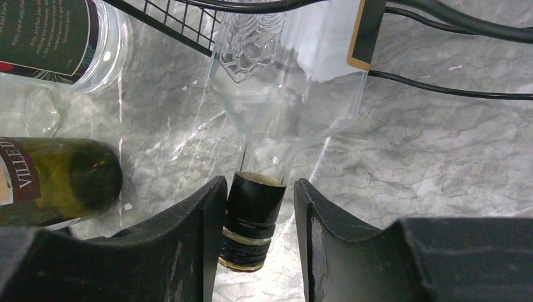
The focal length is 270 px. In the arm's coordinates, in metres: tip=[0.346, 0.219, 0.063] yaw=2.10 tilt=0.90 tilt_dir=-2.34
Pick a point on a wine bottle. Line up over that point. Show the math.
Wine bottle: pixel (60, 172)
Spot straight below the gripper: (260, 183)
Error right in the image ≈ -0.155 m
Error up in the image ≈ 0.002 m
Image right, in the arm's axes = (cos(yaw), sin(yaw)) = (cos(2.10), sin(2.10)) = (-0.505, 0.863)
Image up, in the arm's axes = (-sin(yaw), cos(yaw)) = (-0.863, -0.505)
Move = error right × image right + error up × image up = -0.155 × (-0.505, 0.863) + 0.002 × (-0.863, -0.505) = (0.077, -0.135) m
Goal = tip + move = (0.346, 0.219) + (0.077, -0.135) = (0.423, 0.084) m
Distance to move = √(0.077² + (-0.135)²) = 0.155 m
Lined up before moving (within 0.02 m)? 0.155 ≥ 0.02, so no
